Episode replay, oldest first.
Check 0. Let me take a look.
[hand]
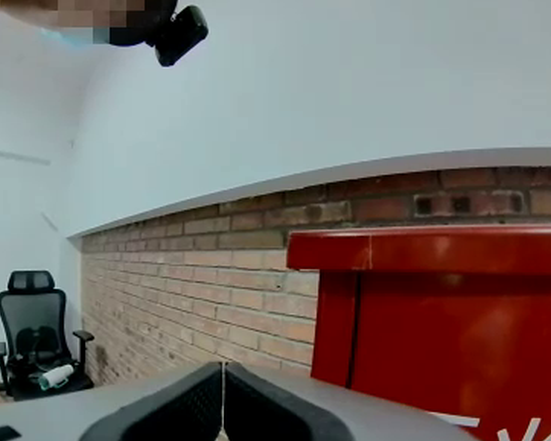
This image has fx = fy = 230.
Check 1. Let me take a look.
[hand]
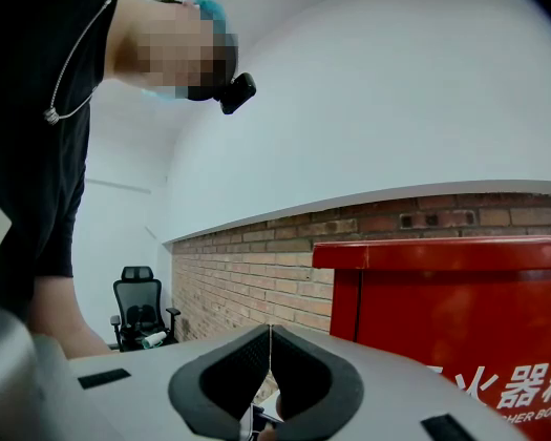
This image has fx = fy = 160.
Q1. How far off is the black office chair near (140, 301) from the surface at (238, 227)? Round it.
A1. 1.64 meters

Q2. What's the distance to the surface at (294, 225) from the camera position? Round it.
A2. 0.65 meters

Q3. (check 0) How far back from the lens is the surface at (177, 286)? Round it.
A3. 0.80 meters

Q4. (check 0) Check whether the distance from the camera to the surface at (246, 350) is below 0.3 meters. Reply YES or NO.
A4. NO

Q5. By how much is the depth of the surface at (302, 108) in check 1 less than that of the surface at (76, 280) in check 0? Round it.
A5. 1.05 meters

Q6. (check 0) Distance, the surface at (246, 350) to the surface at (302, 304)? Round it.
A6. 0.23 meters

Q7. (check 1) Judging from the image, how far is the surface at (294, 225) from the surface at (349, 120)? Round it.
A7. 0.42 meters

